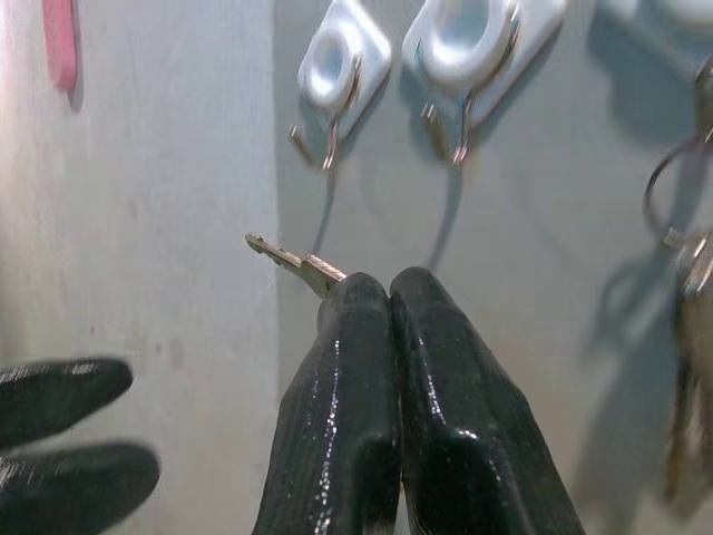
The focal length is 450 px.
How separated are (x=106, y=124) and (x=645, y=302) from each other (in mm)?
427

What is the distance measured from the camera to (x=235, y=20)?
224mm

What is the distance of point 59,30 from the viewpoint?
0.432 metres

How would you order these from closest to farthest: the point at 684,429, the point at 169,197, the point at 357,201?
the point at 684,429
the point at 357,201
the point at 169,197

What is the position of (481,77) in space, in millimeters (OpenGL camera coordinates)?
(33, 50, -122)

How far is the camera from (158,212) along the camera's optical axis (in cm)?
32.4

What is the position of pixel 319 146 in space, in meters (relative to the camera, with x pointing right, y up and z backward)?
(-0.016, 0.047, -0.186)

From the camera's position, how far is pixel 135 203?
0.360 m

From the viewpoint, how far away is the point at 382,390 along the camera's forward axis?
0.202ft

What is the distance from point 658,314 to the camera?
9.9cm

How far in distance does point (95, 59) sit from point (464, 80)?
0.399 metres

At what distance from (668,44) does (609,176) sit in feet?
0.093

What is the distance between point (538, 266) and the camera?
0.392ft

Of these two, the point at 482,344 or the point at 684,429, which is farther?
the point at 684,429

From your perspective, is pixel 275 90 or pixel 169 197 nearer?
pixel 275 90

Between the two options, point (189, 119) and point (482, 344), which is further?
point (189, 119)

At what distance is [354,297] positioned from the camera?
3.27 inches

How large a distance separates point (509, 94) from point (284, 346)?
15.3cm

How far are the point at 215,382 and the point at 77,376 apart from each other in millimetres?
116

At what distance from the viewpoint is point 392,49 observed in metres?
0.152

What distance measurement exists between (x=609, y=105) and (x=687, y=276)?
0.042 meters

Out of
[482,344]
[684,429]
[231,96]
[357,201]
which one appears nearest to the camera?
[482,344]

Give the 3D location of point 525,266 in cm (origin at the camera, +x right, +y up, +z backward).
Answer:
(4.5, -0.1, -12.2)
